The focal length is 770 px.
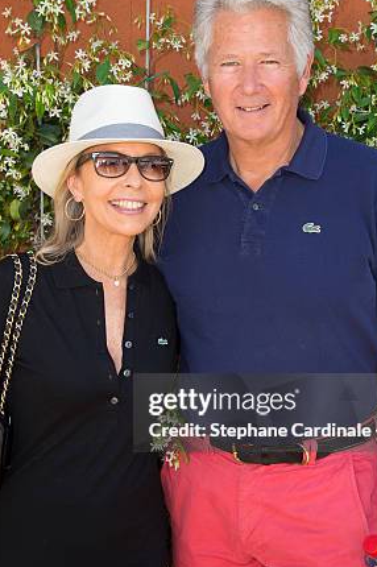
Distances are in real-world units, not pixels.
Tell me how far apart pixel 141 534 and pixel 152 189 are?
98cm

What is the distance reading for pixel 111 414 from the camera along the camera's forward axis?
2116mm

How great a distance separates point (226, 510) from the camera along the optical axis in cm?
226

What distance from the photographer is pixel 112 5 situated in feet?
10.1

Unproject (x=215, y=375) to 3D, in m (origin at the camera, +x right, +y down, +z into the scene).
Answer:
(0.08, 0.27, 2.32)

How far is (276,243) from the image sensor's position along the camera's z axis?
7.31 ft

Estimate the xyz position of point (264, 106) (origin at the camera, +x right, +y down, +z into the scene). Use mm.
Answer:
(220, -516, 2246)

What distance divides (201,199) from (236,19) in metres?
0.55

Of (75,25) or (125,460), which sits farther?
(75,25)

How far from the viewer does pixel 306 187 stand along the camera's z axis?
7.44 ft

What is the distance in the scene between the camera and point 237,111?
89.2 inches

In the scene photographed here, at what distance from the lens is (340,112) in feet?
9.50

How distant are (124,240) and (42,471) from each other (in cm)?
68

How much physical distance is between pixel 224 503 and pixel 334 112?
157 centimetres

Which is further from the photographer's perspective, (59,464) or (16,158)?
(16,158)

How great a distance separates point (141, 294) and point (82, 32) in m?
1.32

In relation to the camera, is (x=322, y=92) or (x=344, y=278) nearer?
(x=344, y=278)

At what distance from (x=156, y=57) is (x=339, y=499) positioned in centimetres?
187

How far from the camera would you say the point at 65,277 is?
2.18 meters

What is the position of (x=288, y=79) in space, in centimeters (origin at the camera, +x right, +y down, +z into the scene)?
(29, -60, 226)

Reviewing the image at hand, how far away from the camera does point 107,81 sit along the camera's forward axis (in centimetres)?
281
